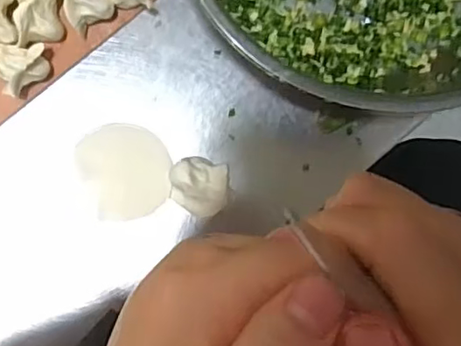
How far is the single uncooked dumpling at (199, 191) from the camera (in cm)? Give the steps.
Edges: (199, 156), (199, 219)
True size ~ 4.5 cm
Size in the image = 219 - 156 = 63 px
Focal length ~ 590 px
Distance from the camera = focal length * true size / size in the image = 590 * 4.5 / 63 = 42.1 cm
